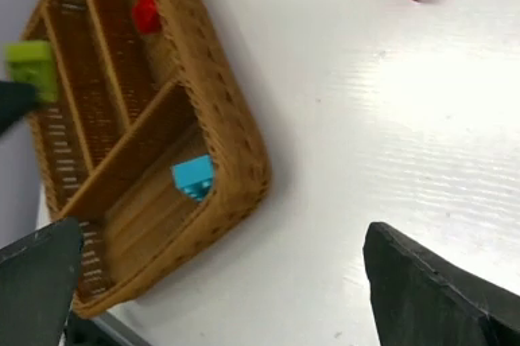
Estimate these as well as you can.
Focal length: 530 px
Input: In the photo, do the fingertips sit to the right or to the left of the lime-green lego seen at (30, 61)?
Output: right
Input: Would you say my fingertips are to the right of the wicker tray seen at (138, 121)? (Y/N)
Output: Y
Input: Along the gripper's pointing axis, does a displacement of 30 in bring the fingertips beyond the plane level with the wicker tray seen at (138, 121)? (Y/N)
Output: Y
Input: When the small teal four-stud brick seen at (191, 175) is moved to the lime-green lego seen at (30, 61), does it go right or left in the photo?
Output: left
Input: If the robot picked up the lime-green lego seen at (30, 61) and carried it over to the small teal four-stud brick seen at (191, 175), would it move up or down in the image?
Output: down
